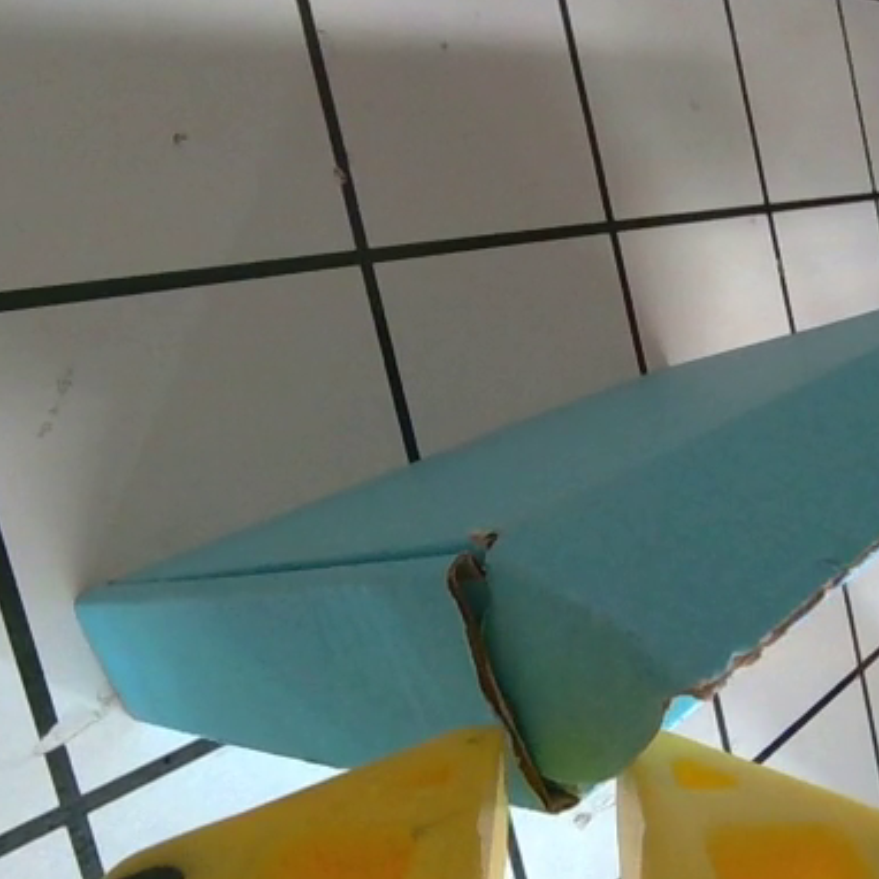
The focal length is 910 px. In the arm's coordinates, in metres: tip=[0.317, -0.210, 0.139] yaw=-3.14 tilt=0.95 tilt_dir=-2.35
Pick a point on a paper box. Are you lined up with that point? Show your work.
Paper box: pixel (553, 578)
Where the gripper would land if lowered straight down: (388, 736)
Offset right in the picture ≈ -0.005 m (measured parallel to the ground, though from here the point appears right of the landing spot)
Offset up in the picture ≈ 0.020 m
Picture right, in the arm's axes = (cos(yaw), sin(yaw)) = (cos(-3.14), sin(-3.14)) = (-1.000, -0.002)
Picture up, in the arm's axes = (-sin(yaw), cos(yaw)) = (0.002, -1.000)
Move = offset right × picture right + offset up × picture up = -0.005 × (-1.000, -0.002) + 0.020 × (0.002, -1.000) = (0.005, -0.020) m
New position = tip + move = (0.317, -0.210) + (0.005, -0.020) = (0.322, -0.230) m
Distance to move = √(0.005² + (-0.020)²) = 0.021 m
Lined up (within 0.02 m)? 0.021 ≥ 0.02, so no
